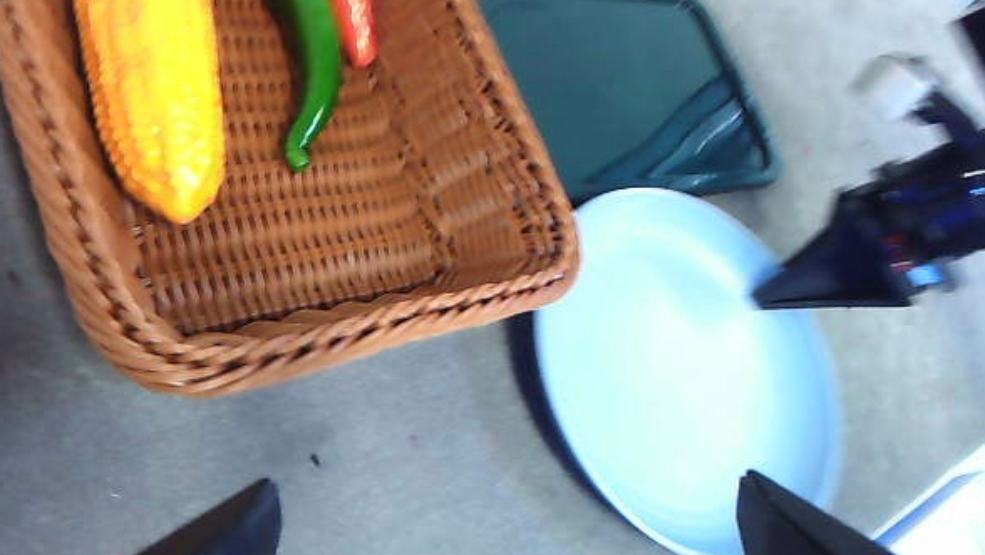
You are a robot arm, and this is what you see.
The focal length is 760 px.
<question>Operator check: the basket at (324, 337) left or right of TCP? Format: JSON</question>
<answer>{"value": "left"}</answer>
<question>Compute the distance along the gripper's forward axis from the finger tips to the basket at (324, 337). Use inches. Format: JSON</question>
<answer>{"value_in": 5.0}</answer>
